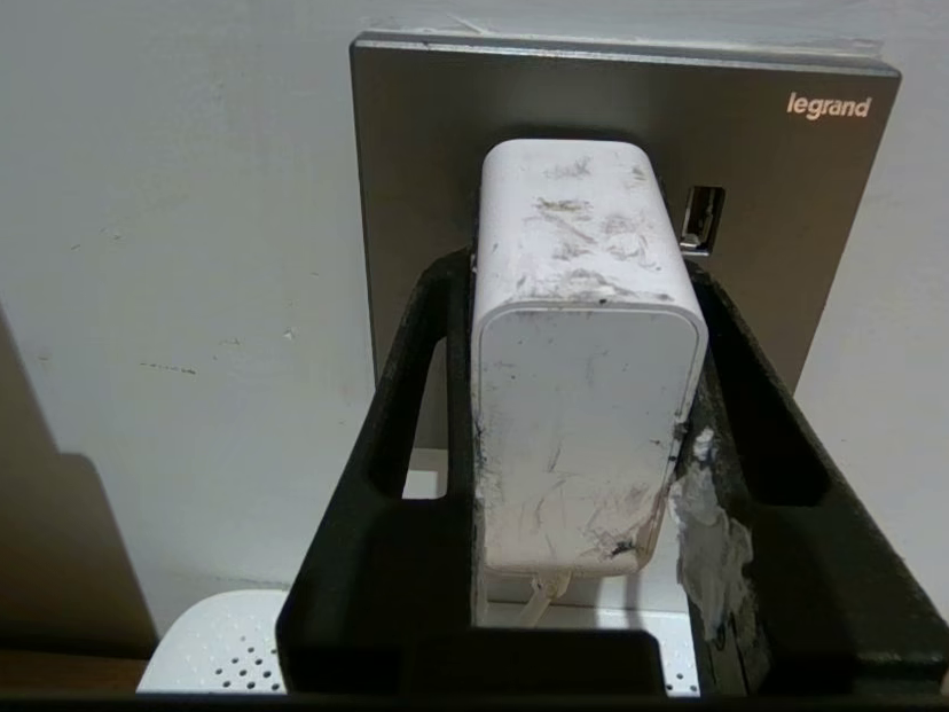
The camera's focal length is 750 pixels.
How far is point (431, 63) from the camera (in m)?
0.123
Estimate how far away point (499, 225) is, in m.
0.105
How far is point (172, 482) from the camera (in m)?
0.203
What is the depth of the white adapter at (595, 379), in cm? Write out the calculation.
Physical size ~ 2.9 cm
Endpoints: (472, 375), (698, 383)
Apparent size = sqrt((698 - 472)**2 + (383 - 375)**2) = 226 px
Distance from the camera = focal length * physical size / apparent size = 750 * 2.9 / 226 = 9.6 cm
